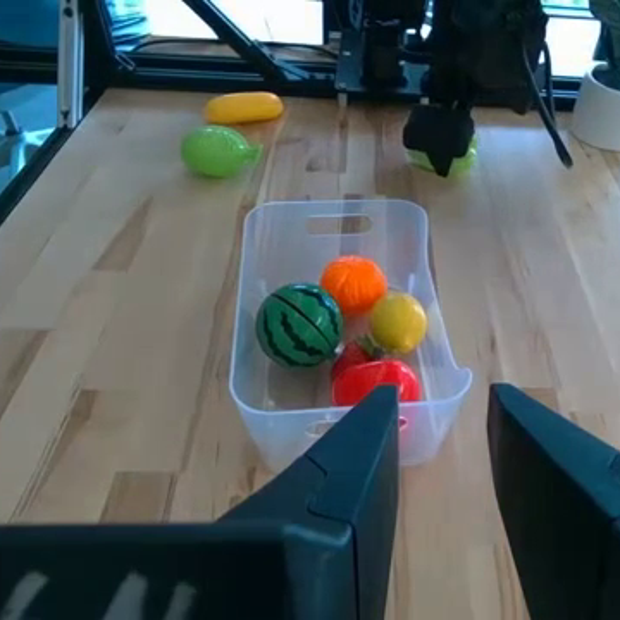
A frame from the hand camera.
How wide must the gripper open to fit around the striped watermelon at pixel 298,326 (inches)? Around 2.4 inches
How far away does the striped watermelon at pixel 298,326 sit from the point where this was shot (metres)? Around 0.387 metres
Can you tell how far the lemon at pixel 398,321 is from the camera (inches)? Around 15.9 inches
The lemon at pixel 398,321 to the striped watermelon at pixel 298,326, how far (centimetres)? Around 7.1 centimetres
